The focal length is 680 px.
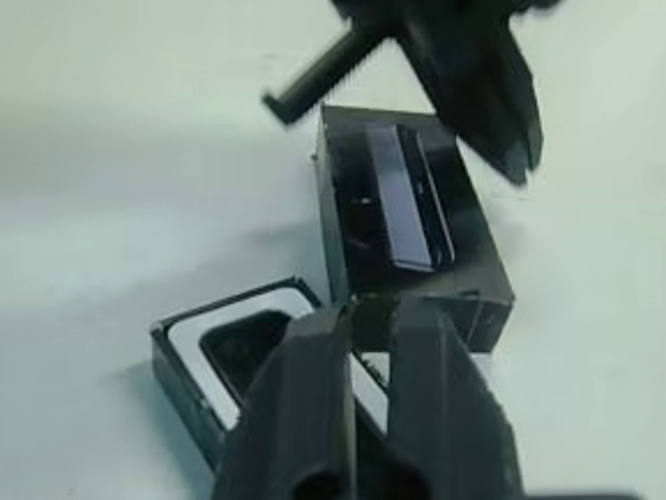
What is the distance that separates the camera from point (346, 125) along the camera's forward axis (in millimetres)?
274

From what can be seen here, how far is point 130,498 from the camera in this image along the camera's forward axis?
0.565 feet

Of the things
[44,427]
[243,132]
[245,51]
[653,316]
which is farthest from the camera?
[245,51]

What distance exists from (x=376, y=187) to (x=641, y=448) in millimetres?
124

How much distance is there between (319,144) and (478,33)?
3.01 inches

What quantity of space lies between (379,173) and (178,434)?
0.118 meters

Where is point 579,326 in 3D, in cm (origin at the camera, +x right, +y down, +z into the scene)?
(9.0, 2.7, 24.3)

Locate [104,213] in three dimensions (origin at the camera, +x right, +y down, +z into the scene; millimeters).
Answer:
(-82, -13, 257)

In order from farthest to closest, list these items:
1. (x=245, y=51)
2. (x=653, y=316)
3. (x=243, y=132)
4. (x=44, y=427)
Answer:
1. (x=245, y=51)
2. (x=243, y=132)
3. (x=653, y=316)
4. (x=44, y=427)

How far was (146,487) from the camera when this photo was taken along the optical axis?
0.175 metres

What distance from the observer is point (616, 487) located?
0.628ft

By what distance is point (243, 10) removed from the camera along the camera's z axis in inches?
15.78

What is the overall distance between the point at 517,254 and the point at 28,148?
19.5cm

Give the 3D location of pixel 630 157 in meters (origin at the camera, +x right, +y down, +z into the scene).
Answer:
(0.146, -0.045, 0.337)

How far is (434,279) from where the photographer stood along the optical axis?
0.687ft

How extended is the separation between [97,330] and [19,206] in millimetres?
69

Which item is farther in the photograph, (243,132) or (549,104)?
(549,104)

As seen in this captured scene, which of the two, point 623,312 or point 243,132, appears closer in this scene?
point 623,312

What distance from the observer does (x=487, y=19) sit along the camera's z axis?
8.98 inches

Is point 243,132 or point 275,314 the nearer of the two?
point 275,314

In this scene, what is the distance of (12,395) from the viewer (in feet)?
0.630

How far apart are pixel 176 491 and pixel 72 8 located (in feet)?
0.940

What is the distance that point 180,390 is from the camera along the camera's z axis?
18.0 centimetres
